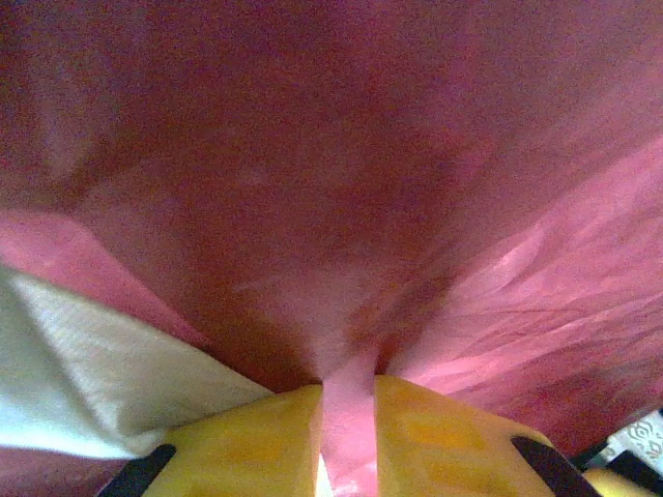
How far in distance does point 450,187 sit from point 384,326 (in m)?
0.04

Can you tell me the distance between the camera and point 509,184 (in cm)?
6.8

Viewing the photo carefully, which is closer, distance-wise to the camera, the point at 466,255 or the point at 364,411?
the point at 466,255

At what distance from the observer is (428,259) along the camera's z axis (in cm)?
7.4

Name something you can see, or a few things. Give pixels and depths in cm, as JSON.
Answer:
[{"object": "paper", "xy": [341, 207], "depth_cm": 5.8}, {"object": "ribbon", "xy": [93, 383], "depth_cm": 6.2}]

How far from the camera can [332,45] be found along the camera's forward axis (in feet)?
0.14

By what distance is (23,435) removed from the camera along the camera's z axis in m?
0.06

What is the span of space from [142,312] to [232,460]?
26mm

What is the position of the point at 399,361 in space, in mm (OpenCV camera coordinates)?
(16, 27, 97)

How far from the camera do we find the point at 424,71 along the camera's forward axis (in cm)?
4.8

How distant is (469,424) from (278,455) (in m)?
0.03

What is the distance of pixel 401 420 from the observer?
7.0cm

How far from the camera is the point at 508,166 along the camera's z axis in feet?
0.21

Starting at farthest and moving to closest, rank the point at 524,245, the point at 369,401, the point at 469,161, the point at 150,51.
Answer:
the point at 369,401 → the point at 524,245 → the point at 469,161 → the point at 150,51

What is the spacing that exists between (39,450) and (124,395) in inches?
0.79

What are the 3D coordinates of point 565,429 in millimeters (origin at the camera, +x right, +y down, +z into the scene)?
(95, 74, 165)

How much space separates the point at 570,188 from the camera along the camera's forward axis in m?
0.08

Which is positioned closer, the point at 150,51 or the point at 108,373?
the point at 150,51
